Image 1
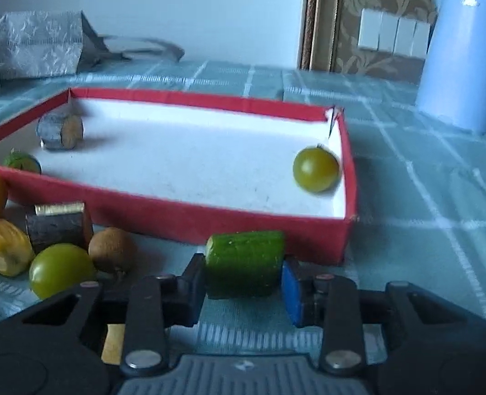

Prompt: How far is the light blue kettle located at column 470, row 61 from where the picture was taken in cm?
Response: 40.1 centimeters

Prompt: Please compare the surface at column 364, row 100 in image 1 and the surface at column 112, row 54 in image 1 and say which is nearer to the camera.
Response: The surface at column 364, row 100 in image 1

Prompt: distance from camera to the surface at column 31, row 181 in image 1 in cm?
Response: 20.1 centimeters

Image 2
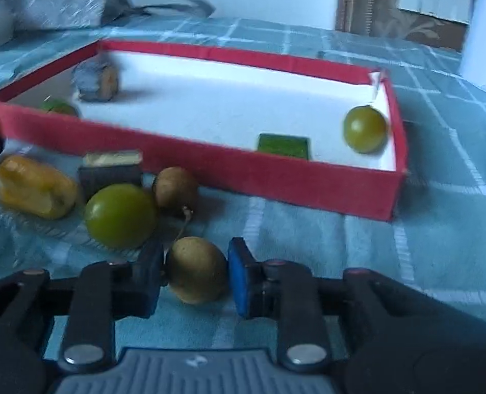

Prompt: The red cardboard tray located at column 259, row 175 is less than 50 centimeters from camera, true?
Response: Yep

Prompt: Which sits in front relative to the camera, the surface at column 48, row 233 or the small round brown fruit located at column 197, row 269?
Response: The small round brown fruit located at column 197, row 269

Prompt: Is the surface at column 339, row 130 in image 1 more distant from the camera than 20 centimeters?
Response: Yep

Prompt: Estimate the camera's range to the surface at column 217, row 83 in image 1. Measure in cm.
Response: 50.6 centimeters

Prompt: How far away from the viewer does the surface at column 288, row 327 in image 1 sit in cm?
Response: 16.2 centimeters

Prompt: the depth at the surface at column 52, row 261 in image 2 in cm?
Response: 17.5 centimeters

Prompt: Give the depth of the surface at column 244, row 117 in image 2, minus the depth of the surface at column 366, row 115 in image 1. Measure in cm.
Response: -11.7 centimeters

